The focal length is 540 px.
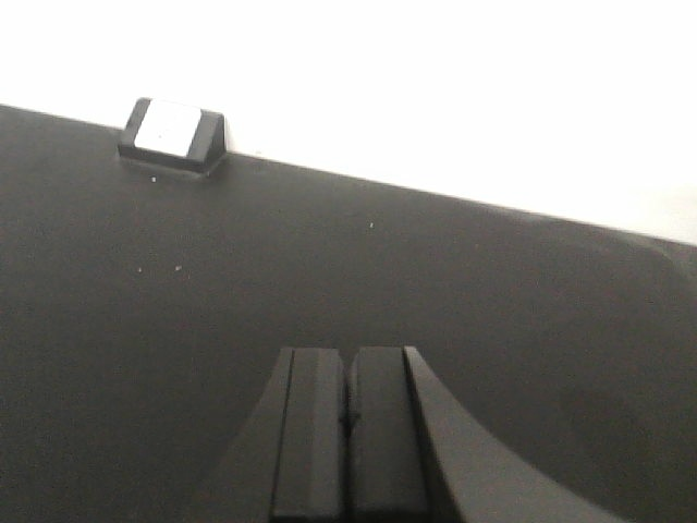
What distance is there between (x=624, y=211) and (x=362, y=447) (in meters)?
0.89

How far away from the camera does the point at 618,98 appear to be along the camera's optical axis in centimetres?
76.0

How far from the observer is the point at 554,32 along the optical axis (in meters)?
0.73

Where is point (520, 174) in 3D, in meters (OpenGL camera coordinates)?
(0.279, 0.111, -0.854)

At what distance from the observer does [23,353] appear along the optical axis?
1.804ft

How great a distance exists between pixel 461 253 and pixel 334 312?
0.23m

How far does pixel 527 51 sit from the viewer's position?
0.75 m

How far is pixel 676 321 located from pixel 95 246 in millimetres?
765

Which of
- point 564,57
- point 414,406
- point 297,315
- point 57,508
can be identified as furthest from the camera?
point 564,57

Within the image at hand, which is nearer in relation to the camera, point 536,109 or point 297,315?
point 297,315

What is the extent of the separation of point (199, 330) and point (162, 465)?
0.16 meters

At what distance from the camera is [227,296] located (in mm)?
646

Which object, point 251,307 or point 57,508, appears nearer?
point 57,508

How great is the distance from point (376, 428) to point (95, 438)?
0.47m

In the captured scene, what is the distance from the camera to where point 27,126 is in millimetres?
914

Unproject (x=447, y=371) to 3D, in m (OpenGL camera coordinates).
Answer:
(0.113, -0.140, -0.593)

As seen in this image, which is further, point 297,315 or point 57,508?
point 297,315

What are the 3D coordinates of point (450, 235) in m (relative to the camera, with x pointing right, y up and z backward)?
(0.160, 0.013, -0.810)

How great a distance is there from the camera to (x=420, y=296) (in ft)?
2.25

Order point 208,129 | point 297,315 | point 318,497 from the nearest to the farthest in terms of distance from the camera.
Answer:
point 318,497, point 297,315, point 208,129

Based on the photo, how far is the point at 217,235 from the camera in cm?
73.9

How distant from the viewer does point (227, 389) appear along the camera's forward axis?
541mm

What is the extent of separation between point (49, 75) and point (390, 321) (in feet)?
2.37
